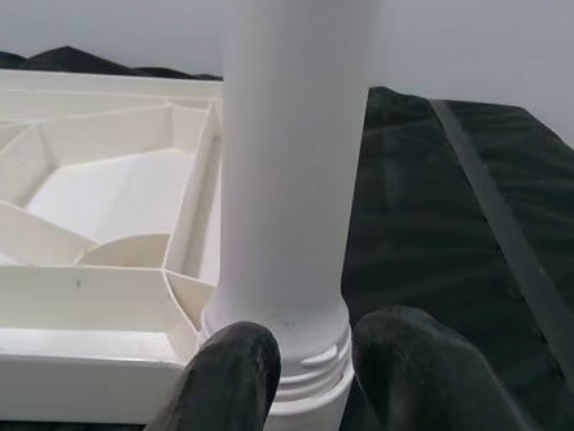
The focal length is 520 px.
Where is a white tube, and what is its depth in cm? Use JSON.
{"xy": [299, 31], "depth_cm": 10.0}
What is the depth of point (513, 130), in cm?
47.3
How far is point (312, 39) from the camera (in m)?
0.101
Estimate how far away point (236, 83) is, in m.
0.112
